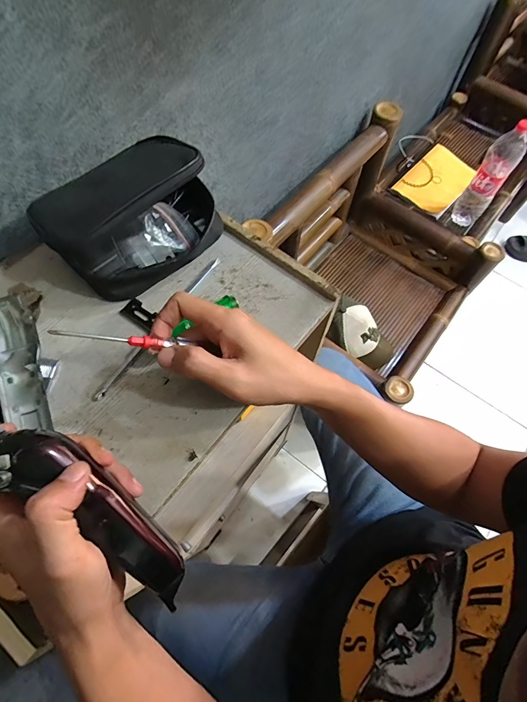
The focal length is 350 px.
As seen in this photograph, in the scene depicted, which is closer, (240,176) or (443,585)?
(443,585)

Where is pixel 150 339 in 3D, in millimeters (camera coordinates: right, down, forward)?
(-86, -8, 272)

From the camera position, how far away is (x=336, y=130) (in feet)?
2.88

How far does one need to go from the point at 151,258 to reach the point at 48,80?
19.6cm

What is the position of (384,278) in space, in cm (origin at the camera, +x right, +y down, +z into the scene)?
(39.1, -23.3, 112.0)

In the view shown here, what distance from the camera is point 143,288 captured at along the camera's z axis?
1.194 ft

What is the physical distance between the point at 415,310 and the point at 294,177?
543 mm

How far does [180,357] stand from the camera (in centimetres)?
26.3

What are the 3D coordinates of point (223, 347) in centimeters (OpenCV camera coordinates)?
(-3.1, -0.3, 27.6)

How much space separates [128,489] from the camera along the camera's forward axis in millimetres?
263

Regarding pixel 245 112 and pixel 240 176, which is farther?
pixel 240 176

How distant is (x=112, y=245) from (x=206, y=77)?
0.32 meters

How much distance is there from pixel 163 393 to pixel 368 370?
2.029ft

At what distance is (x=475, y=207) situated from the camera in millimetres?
1132

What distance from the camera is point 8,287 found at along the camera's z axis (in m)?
0.38

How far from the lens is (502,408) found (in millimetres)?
2069

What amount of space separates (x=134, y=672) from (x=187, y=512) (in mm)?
282

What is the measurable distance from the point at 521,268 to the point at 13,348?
192.1cm

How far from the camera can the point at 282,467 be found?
46.39 inches

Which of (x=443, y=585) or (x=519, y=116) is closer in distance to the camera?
(x=443, y=585)

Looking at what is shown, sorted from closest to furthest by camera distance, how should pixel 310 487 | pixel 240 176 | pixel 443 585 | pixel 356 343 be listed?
pixel 443 585
pixel 240 176
pixel 356 343
pixel 310 487

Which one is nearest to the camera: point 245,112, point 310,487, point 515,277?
point 245,112

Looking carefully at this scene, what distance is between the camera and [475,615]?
0.791 ft
